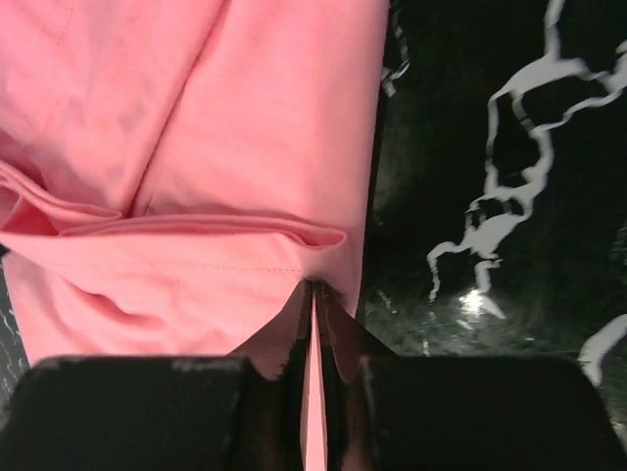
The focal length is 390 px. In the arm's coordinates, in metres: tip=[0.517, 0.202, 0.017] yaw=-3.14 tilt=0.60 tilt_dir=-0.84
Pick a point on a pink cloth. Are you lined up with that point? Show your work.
Pink cloth: at (186, 141)
Spot straight below the gripper: (317, 283)
Offset right in the picture ~ -0.053 m
Offset up in the picture ~ 0.053 m
Picture right, in the arm's axes = (cos(yaw), sin(yaw)) = (cos(-3.14), sin(-3.14)) = (-1.000, -0.002)
Picture up, in the arm's axes = (-sin(yaw), cos(yaw)) = (0.002, -1.000)
Move = offset right * picture right + offset up * picture up = -0.053 * (-1.000, -0.002) + 0.053 * (0.002, -1.000) = (0.053, -0.053) m
Goal = tip + move = (0.517, 0.202) + (0.053, -0.053) = (0.570, 0.149) m
Length of the move = sqrt(0.053**2 + (-0.053)**2) = 0.075 m
Lined up (within 0.02 m)? 0.075 >= 0.02, so no
